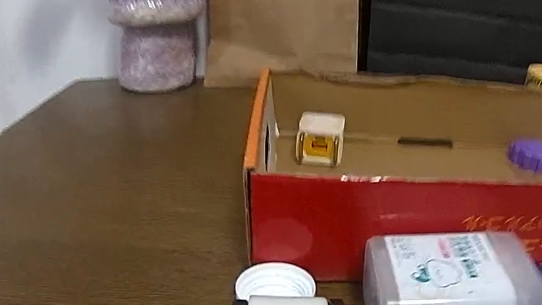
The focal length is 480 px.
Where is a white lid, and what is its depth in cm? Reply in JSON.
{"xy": [275, 281], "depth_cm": 24.4}
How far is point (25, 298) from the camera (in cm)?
24.7
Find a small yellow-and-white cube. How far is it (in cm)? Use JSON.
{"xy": [321, 140], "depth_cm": 40.5}
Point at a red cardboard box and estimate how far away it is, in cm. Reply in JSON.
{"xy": [420, 225], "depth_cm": 25.1}
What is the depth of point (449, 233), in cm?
25.4
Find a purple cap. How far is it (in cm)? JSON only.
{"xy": [535, 155], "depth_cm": 42.0}
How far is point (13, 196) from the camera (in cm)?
35.2
